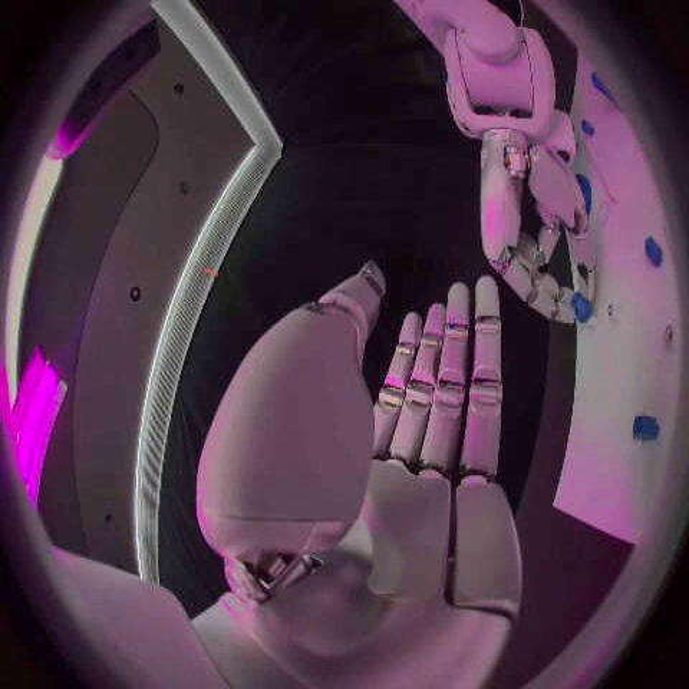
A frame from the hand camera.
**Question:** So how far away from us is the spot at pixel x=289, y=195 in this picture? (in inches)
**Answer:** 40.9in

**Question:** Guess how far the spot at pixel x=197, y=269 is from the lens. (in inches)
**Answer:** 40.6in

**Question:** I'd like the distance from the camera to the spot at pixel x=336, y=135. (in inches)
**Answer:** 39.9in

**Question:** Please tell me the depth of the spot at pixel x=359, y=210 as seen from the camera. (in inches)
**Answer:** 31.3in

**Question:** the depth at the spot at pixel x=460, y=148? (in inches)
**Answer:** 26.9in

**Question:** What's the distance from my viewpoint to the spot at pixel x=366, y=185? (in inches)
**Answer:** 32.3in

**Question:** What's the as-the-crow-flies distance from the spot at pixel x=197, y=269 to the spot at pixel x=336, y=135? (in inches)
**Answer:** 46.0in

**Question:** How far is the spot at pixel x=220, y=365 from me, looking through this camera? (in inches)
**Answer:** 34.2in

